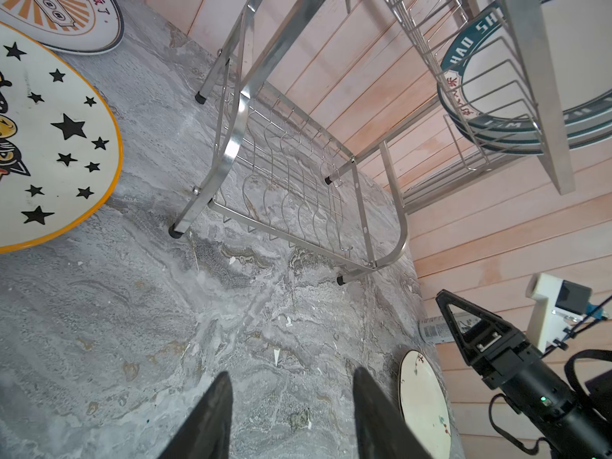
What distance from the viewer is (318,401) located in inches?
14.02

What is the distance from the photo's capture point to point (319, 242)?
1.628 ft

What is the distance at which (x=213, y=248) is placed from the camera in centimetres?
32.8

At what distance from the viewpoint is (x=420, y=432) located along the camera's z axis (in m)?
0.49

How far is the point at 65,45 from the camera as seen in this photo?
0.28 meters

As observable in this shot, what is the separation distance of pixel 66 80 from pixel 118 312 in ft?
0.75

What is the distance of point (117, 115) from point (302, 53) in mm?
377

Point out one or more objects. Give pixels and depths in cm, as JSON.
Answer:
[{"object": "star plate", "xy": [32, 150], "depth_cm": 22.2}]

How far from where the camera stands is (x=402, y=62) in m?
0.57

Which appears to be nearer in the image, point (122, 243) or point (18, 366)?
point (18, 366)

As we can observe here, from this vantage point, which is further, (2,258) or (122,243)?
(122,243)

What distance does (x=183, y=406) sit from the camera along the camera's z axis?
23.8 cm

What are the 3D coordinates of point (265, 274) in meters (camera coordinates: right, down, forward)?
(-0.061, 0.063, 0.374)

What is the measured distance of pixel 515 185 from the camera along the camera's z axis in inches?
29.33

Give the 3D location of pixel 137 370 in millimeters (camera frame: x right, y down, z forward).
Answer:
(-155, 121, 224)

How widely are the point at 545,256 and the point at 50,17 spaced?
3.263ft

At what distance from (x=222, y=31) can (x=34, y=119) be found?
0.36 meters

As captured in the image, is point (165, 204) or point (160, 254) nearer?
point (160, 254)
